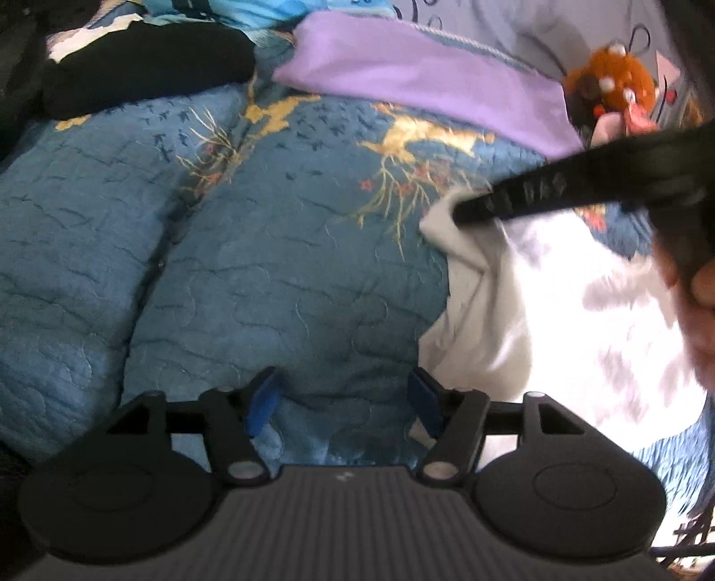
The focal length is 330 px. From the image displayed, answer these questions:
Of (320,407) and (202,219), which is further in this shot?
(202,219)

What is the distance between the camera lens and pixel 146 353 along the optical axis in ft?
0.592

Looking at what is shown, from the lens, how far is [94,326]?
7.02 inches

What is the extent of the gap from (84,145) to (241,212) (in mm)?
170

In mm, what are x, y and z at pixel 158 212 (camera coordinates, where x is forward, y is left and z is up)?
(228, 145, 63)

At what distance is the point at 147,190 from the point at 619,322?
39.7cm

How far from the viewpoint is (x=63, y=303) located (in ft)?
0.550

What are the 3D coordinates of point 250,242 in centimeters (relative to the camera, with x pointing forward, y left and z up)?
(20.6, 5.9, 3.2)

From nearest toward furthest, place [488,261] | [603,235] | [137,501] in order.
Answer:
1. [137,501]
2. [488,261]
3. [603,235]

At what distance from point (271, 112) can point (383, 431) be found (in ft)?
1.014

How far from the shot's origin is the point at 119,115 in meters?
0.221

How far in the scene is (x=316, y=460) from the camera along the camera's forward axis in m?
0.153

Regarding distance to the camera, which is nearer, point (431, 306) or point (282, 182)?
point (431, 306)

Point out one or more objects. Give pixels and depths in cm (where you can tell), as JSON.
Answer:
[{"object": "white garment", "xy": [558, 304], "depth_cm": 19.9}, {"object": "folded purple cloth", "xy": [415, 75], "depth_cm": 29.3}, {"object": "black garment", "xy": [143, 67], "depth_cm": 23.8}, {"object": "brown plush toy", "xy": [612, 80]}]

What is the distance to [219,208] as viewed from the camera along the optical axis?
230 mm

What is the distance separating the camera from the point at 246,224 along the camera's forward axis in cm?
21.4

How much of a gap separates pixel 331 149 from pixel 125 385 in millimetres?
232

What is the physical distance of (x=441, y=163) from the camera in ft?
0.851
